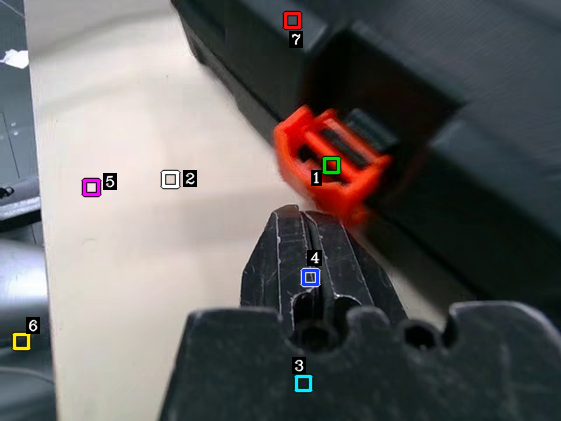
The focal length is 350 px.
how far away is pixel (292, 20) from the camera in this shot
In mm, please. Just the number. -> 89
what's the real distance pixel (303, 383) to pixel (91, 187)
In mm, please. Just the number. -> 118
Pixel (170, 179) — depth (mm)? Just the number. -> 136
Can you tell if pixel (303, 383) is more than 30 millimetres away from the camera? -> Yes.
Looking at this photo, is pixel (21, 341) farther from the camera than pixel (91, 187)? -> Yes.
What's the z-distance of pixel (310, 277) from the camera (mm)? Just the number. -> 69
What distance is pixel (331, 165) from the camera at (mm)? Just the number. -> 95
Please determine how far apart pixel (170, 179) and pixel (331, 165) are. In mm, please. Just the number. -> 69
